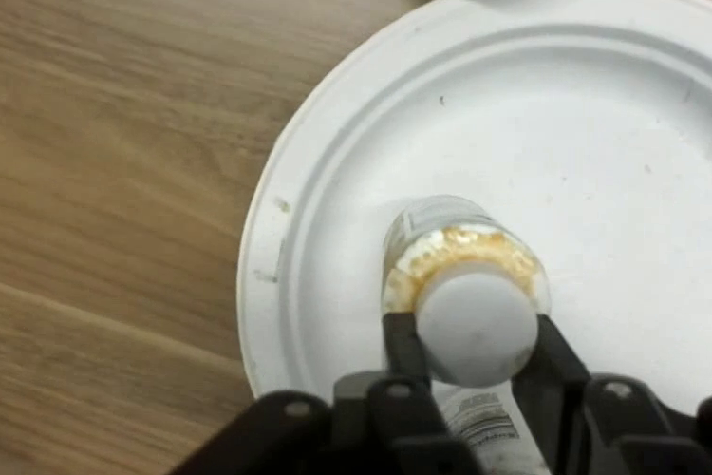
Would the centre of the photo get closer to the white cap @ (477, 314) if the white cap @ (477, 314) were nudged slightly rightward? -> no
If an object at the centre and the plate @ (578, 98) were listed from right to left, would the plate @ (578, 98) be listed before or after the centre object? -> before
